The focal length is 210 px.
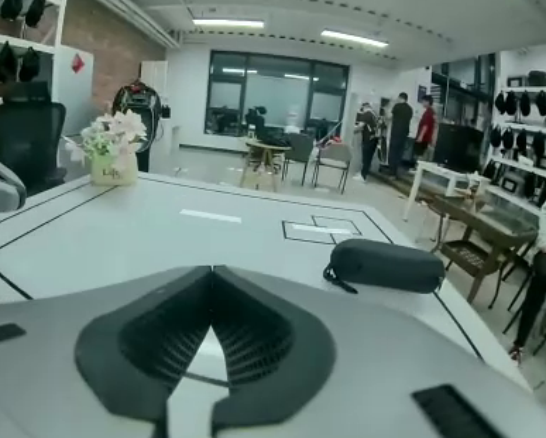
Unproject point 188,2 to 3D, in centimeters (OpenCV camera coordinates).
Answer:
(-109.9, -320.1, 193.4)

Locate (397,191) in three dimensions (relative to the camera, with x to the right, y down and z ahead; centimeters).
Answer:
(237.9, -41.8, 398.6)

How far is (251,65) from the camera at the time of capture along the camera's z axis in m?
3.964

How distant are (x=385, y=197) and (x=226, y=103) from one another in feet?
12.456

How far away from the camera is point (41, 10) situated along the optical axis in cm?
39.2

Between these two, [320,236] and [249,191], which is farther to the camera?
[249,191]

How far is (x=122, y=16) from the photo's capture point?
68.45 inches

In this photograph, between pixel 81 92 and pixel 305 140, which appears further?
pixel 305 140

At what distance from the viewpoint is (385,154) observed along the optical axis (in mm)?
4290

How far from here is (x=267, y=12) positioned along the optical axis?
2560mm

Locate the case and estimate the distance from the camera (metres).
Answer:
[387, 264], 0.275 metres

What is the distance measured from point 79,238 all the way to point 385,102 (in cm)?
569.3

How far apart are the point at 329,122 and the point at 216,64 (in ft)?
10.005

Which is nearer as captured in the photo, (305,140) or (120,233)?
(120,233)

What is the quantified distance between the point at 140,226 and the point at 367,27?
4.540 metres

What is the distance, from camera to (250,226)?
40.9 cm

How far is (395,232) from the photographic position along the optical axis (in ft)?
1.593

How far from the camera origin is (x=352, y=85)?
4.420 m
